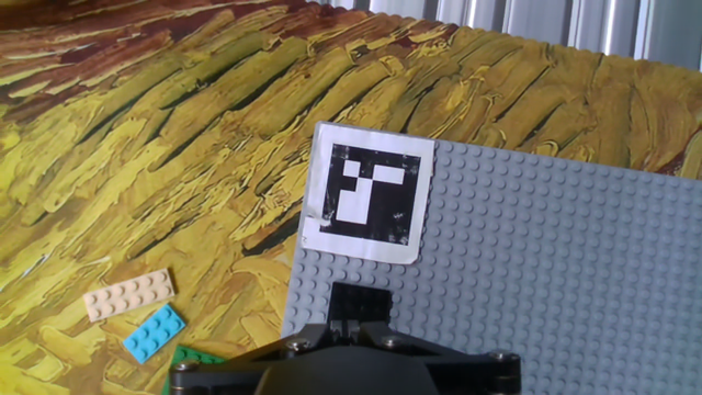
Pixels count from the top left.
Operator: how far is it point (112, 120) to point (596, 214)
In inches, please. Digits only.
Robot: 10.8
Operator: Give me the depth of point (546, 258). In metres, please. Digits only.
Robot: 0.275
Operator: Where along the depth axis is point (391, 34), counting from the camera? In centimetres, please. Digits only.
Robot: 28.2
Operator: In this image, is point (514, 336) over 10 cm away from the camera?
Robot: yes
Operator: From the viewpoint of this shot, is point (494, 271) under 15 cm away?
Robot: no
